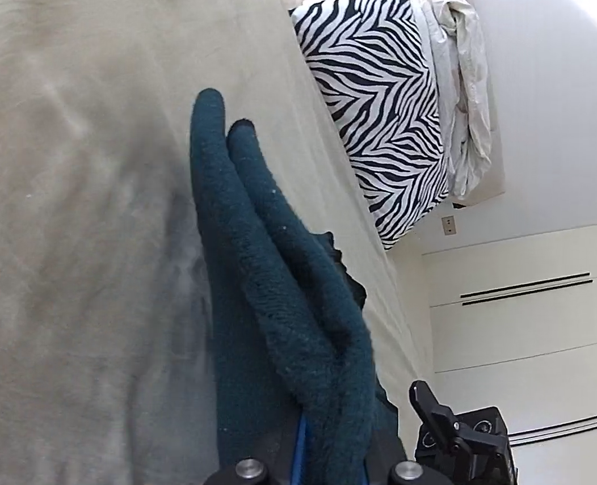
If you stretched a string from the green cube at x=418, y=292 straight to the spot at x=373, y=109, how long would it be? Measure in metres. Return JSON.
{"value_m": null}
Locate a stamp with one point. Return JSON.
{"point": null}
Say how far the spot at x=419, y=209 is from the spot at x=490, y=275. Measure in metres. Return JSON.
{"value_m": 1.703}
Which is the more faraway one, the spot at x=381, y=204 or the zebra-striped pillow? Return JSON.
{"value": "spot at x=381, y=204"}
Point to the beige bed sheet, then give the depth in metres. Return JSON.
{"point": [42, 176], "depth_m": 0.105}
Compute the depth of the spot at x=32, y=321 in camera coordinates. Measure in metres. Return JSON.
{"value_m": 0.091}
